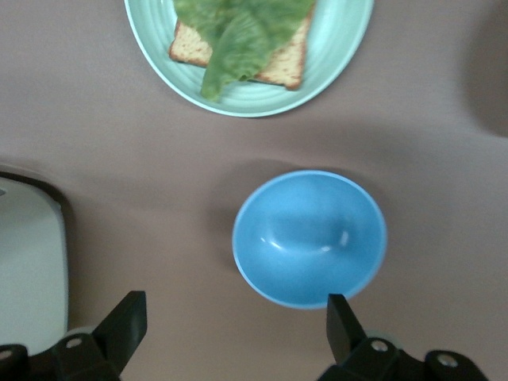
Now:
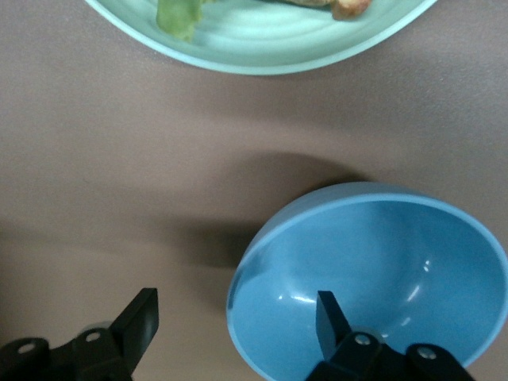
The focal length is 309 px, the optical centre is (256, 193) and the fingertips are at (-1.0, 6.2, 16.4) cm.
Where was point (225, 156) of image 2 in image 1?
[232, 162]
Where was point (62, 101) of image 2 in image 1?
[143, 133]
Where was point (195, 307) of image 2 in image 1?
[212, 264]
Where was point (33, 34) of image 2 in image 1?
[134, 99]
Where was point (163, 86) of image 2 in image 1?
[199, 124]
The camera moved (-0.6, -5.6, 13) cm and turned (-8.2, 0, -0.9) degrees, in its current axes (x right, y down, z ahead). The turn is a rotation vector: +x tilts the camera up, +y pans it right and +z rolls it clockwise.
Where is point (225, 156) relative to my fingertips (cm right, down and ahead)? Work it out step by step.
In image 1: (232, 162)
Lens distortion: small
Corrected for the turn = (232, 162) rotated by (8.2, 0, 0.9) degrees = (232, 116)
Parallax in y = 116 - 156 = -40 px
Pixels from centre = 116 - 193 = -77 px
Depth = (focal length × move down - pixels from centre × move ahead) / parallax = (309 × (-5.6) - (-77) × 13) / (-40) = (-1730.4 - (-1001)) / (-40) = -729.4 / (-40) = 18.2 cm
Right of the camera = (x - centre x) × depth / focal length = (225 - 256) × 18.2 / 309 = -1.8 cm
Down from the camera = (y - centre y) × depth / focal length = (156 - 193) × 18.2 / 309 = -2.2 cm
Offset = (right, down, depth) - fingertips = (-1.8, -2.2, 18.2) - (-1.0, 6.2, 16.4) = (-0.8, -8.4, 1.8) cm
Would the fingertips close on that exact spot? no
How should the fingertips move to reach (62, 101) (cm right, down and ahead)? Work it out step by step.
In image 1: (143, 133)
Lens distortion: small
Corrected for the turn = (143, 133) rotated by (8.2, 0, 0.9) degrees = (140, 84)
Parallax in x = 140 - 62 = 78 px
Pixels from centre = 140 - 256 = -116 px
Depth = (focal length × move right - pixels from centre × move ahead) / parallax = (309 × (-0.6) - (-116) × 13) / 78 = (-185.4 - (-1508)) / 78 = 1322.6 / 78 = 17.0 cm
Right of the camera ≈ -10.9 cm
Down from the camera ≈ -5.1 cm
Offset = (right, down, depth) - fingertips = (-10.9, -5.1, 17.0) - (-1.0, 6.2, 16.4) = (-9.9, -11.3, 0.6) cm
Would the fingertips close on that exact spot? no
